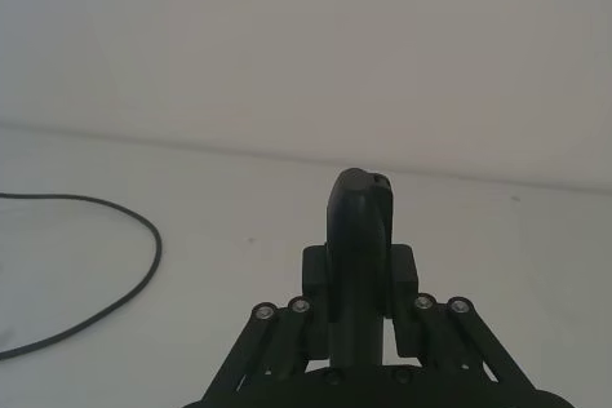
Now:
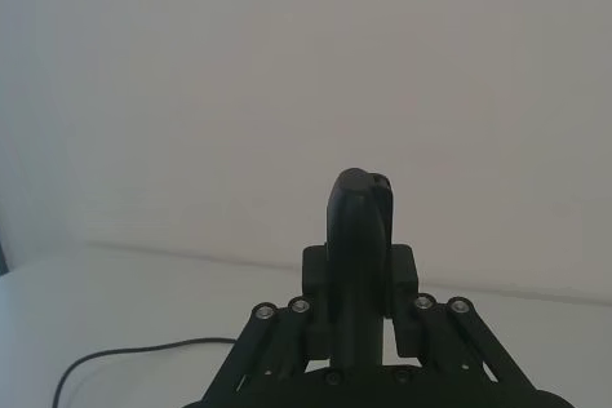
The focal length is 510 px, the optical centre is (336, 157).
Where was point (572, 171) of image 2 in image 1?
[488, 37]
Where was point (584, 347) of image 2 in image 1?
[486, 210]
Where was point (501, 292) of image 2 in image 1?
[409, 164]
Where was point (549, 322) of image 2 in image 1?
[454, 188]
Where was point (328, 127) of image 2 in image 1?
out of view
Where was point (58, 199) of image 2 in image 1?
out of view
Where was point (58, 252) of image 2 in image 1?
out of view
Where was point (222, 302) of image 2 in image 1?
[112, 169]
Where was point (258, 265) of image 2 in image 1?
[155, 137]
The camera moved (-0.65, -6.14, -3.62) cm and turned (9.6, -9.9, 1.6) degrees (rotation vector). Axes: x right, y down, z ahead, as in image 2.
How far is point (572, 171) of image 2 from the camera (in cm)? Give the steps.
Match in image 1: (488, 37)
Lens distortion: small
Corrected for the turn = (488, 37) rotated by (-9.6, 9.9, -1.6) degrees = (582, 114)
Parallax in y = 114 − 171 = -57 px
Pixels from centre = 114 − 157 = -43 px
Depth = (focal length × move down − pixels from centre × move ahead) / parallax = (510 × (-6.14) − (-43) × (-3.62)) / (-57) = (-3131.4 − 155.66) / (-57) = -3287.06 / (-57) = 57.7 cm
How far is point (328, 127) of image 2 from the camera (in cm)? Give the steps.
Match in image 1: out of view, so can't triangulate
Depth ≈ 62.9 cm
